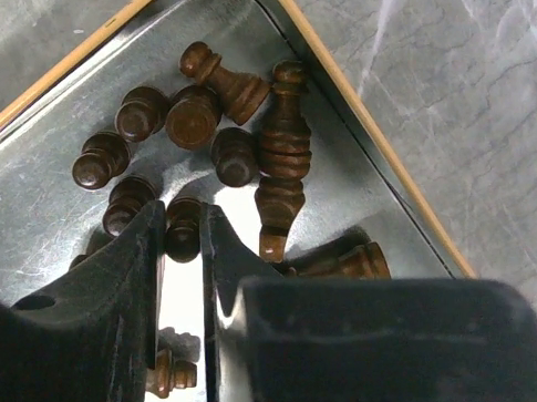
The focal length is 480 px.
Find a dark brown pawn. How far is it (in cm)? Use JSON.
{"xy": [241, 90], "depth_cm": 14.2}
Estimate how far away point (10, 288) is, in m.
0.179
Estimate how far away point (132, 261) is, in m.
0.099
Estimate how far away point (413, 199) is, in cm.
15.3
